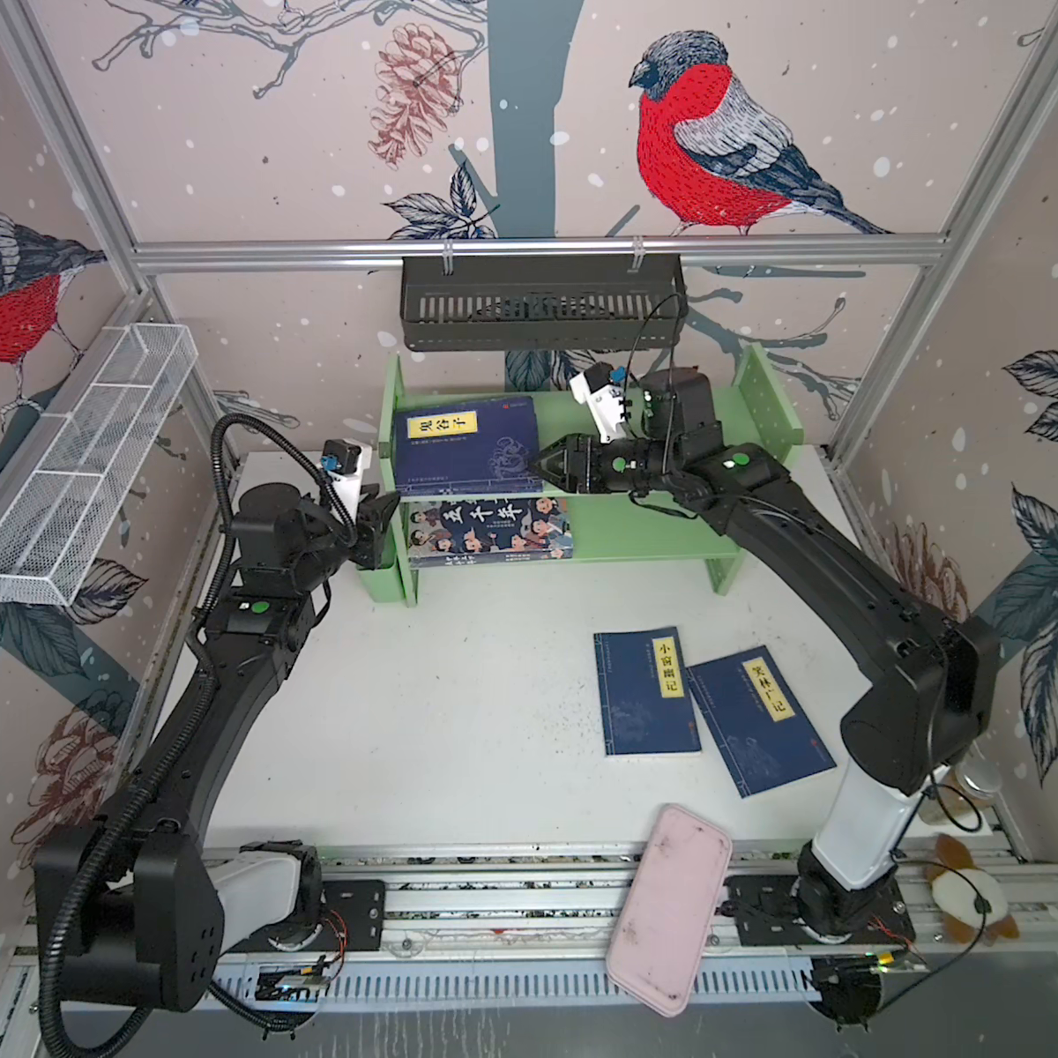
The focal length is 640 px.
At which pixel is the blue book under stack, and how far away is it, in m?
(647, 697), 0.912 m
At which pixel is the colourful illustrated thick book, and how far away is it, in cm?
(521, 528), 92.7 cm
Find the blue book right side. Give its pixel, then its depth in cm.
(769, 741), 87.5 cm
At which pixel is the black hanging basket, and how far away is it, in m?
(449, 303), 0.950 m
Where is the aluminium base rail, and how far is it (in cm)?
(993, 925), 72.1 cm
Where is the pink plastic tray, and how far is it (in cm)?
(672, 897), 73.8 cm
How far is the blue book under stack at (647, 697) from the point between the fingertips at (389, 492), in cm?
46.7
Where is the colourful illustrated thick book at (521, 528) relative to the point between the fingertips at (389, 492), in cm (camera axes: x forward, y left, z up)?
13.3, -16.8, -4.9
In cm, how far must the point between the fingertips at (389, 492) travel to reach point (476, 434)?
13.7
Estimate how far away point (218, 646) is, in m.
0.549
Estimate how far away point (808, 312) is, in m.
1.044
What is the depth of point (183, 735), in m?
0.470
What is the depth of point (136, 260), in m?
0.930
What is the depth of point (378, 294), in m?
1.011
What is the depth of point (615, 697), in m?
0.889
